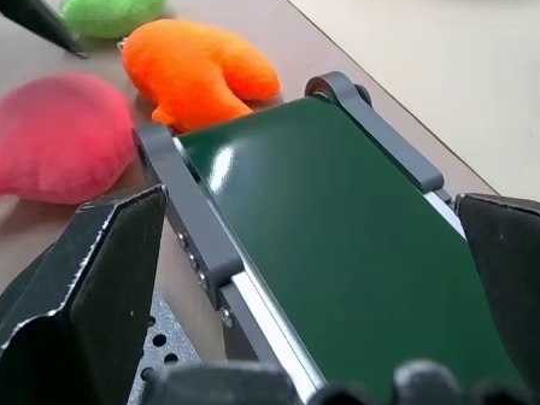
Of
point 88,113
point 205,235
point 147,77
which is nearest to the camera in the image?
point 205,235

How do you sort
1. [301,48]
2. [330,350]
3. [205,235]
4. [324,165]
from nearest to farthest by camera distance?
[330,350] → [205,235] → [324,165] → [301,48]

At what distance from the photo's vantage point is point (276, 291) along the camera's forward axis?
6.96 inches

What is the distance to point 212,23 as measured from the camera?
0.42 meters

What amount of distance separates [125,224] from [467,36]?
1.374 ft

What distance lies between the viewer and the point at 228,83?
319 mm

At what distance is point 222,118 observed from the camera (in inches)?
11.71

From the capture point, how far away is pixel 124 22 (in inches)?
14.77

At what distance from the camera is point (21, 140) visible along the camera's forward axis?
0.24 meters

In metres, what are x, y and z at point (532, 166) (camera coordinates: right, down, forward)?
(0.171, -0.023, 0.305)

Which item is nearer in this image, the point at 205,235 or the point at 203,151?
the point at 205,235

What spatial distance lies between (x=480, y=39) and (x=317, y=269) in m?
0.33

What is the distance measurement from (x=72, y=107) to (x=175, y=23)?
100mm

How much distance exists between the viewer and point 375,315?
17.1cm

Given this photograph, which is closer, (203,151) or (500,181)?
(203,151)

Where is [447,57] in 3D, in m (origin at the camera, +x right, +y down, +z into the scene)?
(0.149, -0.122, 0.389)

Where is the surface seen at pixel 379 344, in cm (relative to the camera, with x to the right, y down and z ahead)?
(3.7, 4.8, 16.4)

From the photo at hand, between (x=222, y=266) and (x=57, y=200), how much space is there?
4.81 inches

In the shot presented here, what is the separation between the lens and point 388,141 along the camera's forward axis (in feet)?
0.77

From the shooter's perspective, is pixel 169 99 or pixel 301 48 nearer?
pixel 169 99

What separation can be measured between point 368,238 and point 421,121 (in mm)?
170

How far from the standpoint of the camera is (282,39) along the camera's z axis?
402 millimetres
